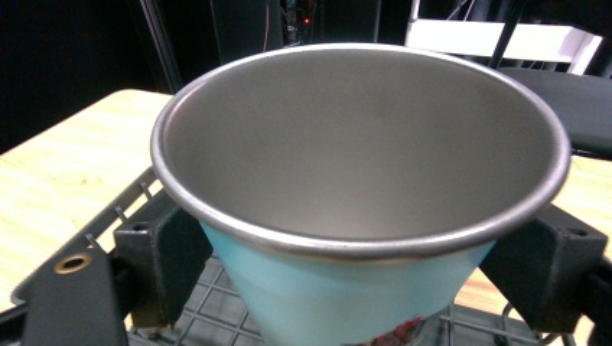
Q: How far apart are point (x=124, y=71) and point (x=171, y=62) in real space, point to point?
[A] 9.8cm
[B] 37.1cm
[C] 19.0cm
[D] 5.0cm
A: C
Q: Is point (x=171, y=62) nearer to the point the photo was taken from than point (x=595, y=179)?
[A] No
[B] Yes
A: A
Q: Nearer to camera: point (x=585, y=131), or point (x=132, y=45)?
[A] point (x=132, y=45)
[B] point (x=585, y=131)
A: B
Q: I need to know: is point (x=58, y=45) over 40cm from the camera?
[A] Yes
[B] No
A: A
